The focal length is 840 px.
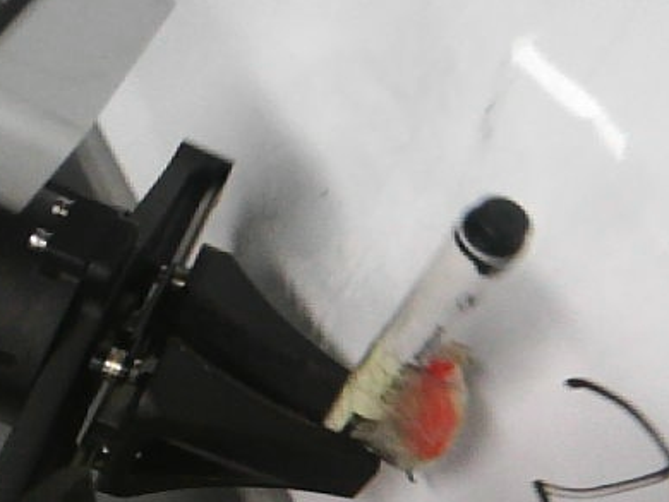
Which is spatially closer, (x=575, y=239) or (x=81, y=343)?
(x=81, y=343)

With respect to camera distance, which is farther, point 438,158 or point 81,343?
point 438,158

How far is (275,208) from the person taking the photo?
33.0 centimetres

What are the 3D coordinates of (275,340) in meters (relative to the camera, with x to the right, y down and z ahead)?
(-0.017, 0.025, 0.235)

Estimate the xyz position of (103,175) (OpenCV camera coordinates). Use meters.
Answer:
(-0.109, -0.036, 0.413)

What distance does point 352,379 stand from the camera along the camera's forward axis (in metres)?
0.231

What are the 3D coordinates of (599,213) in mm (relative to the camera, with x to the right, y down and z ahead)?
(74, -11, 230)

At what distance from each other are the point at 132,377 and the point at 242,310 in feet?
0.121

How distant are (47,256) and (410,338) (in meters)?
0.089

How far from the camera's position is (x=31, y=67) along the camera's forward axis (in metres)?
0.166

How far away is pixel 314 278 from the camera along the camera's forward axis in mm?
310

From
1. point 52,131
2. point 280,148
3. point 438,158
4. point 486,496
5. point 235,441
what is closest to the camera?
point 52,131

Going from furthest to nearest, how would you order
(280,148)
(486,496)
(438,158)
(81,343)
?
(280,148)
(438,158)
(486,496)
(81,343)

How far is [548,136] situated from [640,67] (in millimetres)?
32

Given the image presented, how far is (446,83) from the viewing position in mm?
273

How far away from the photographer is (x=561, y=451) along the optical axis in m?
0.232

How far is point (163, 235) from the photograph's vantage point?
0.237 metres

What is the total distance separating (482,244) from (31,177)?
95 millimetres

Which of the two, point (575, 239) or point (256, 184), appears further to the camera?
point (256, 184)

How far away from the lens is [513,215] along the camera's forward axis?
0.182 metres

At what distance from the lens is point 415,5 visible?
28.6 cm

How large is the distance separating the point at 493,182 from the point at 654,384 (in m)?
0.078

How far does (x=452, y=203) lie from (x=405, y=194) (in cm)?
2.0
